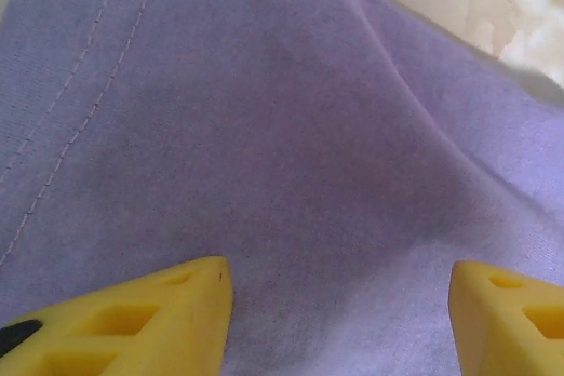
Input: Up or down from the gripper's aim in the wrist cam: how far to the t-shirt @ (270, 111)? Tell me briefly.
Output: A correction of 3.0 cm up.
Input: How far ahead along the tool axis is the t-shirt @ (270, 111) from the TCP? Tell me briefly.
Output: About 2.5 cm, forward only.
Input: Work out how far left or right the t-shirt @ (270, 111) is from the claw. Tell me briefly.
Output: About 1.7 cm to the left.
